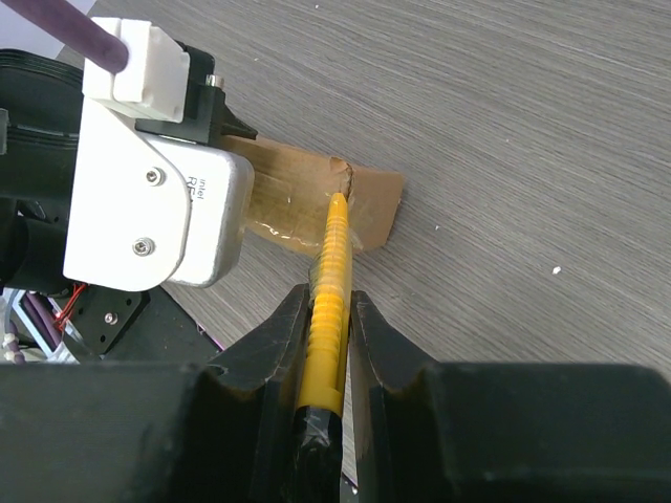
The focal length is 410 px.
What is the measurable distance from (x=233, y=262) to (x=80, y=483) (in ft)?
0.355

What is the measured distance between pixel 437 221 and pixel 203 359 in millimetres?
212

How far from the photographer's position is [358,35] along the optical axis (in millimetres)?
350

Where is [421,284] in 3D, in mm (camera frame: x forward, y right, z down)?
(284, 59, 23)

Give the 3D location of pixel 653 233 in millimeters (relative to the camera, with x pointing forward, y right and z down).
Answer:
(244, 190, -11)

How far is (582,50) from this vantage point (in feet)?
0.928

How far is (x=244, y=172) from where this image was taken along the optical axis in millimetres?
124

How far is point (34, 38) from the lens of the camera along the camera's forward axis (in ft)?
1.717

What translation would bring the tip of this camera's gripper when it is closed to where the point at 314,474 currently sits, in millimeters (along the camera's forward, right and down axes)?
(-69, -2, 26)

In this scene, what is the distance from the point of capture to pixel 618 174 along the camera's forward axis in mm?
258

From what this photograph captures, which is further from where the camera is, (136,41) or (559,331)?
(559,331)

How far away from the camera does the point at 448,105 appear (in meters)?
0.308

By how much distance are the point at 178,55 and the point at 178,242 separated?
0.049 metres

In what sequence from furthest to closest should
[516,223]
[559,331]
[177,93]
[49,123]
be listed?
[516,223] > [559,331] > [49,123] > [177,93]

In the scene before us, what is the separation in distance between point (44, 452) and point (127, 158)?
98mm

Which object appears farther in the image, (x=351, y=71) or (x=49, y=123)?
(x=351, y=71)

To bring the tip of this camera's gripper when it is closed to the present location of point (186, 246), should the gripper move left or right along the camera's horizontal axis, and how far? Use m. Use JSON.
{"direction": "left", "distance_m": 0.041}

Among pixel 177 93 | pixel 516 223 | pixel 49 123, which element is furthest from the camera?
pixel 516 223

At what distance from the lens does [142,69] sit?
0.295ft

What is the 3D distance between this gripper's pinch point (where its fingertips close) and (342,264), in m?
0.022

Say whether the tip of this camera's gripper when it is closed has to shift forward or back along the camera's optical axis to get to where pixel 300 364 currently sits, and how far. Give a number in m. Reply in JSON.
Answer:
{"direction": "back", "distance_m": 0.056}

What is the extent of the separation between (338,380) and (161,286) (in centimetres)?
30.3

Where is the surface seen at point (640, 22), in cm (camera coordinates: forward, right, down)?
(27.4, 20.4, -15.4)

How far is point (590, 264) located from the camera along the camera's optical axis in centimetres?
25.2

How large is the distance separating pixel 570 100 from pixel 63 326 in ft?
1.499

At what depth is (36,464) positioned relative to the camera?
2.9cm

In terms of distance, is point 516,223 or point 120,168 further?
point 516,223
